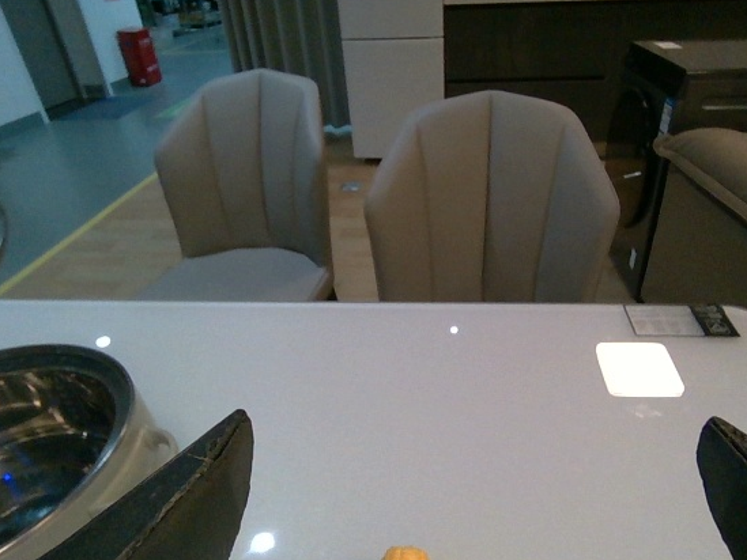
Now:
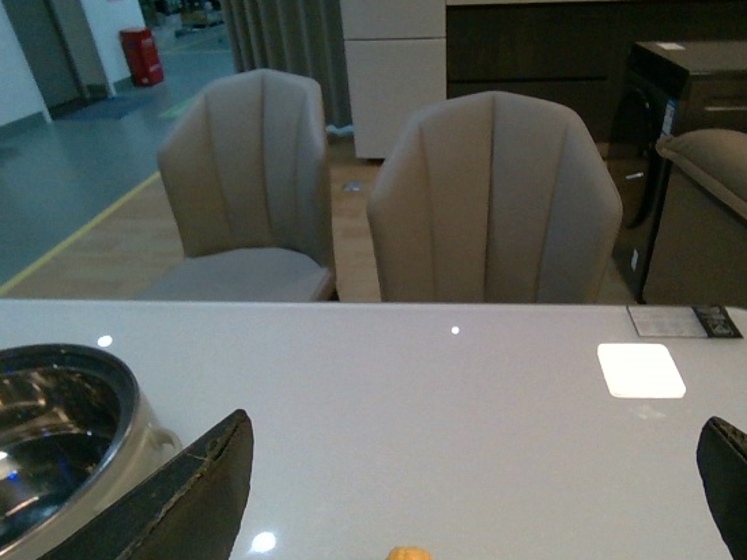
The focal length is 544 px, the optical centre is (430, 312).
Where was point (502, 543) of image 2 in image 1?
[499, 542]
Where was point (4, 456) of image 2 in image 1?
[0, 457]
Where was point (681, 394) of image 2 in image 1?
[679, 393]
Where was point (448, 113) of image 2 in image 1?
[445, 112]
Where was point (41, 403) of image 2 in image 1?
[36, 404]
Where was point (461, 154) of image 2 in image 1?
[459, 153]
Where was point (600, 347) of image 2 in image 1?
[599, 346]
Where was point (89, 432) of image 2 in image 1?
[84, 433]
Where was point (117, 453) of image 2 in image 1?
[112, 453]
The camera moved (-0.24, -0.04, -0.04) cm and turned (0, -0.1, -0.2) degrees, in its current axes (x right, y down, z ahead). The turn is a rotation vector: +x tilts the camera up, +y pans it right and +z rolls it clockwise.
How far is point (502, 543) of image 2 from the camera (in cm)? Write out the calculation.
In image 1: (499, 542)
Lens distortion: small
Without the rotation = (499, 542) rotated by (0, 0.1, 0.2) degrees = (499, 542)
Shift in x = 499 − 502 = -3 px, too small to triangulate
Estimated depth ≈ 46.7 cm
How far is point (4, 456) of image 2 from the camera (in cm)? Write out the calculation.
In image 1: (0, 457)
Lens distortion: small
Without the rotation = (0, 457) rotated by (0, 0.1, 0.2) degrees = (1, 455)
Shift in x = 1 − 4 = -3 px, too small to triangulate
Estimated depth ≈ 46.1 cm
